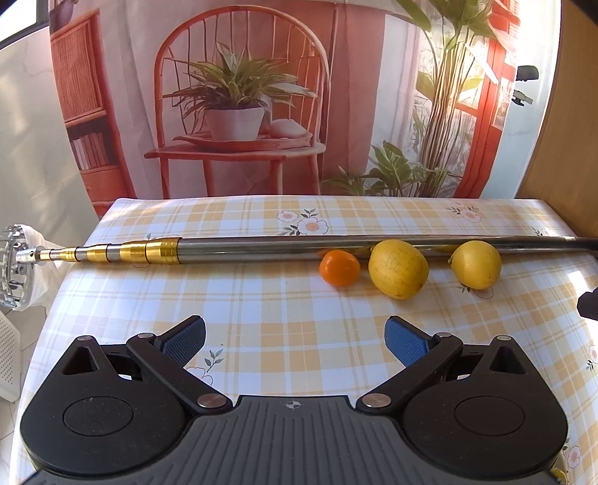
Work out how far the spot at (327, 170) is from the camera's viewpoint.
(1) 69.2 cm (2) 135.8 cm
(1) 69.2 cm
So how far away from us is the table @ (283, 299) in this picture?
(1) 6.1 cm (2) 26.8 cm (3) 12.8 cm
(2) 26.8 cm
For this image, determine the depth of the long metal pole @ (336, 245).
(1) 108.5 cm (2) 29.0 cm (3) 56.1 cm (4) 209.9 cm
(2) 29.0 cm
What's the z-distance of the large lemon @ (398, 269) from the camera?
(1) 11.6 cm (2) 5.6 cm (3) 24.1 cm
(3) 24.1 cm
